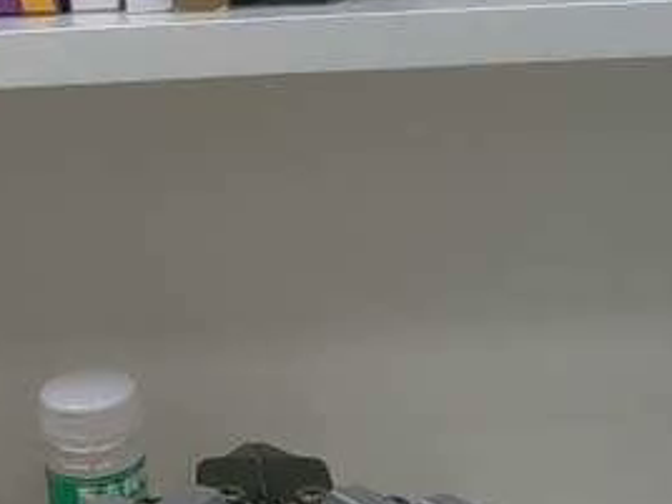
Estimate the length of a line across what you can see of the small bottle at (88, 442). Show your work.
Real span ≈ 3.4 cm
Edge pixels: (48, 447), (135, 437)
Apparent span = √((135 - 48)² + (447 - 437)²) = 88 px
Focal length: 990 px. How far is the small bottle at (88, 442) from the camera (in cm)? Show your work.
Depth = focal length · real span / apparent span = 990 · 3.4 / 88 = 38.2 cm
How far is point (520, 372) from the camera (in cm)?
60.5
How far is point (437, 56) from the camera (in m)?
0.31
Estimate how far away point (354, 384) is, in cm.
60.8
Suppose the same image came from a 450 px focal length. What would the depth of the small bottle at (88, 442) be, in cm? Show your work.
Depth = focal length · real span / apparent span = 450 · 3.4 / 88 = 17.4 cm
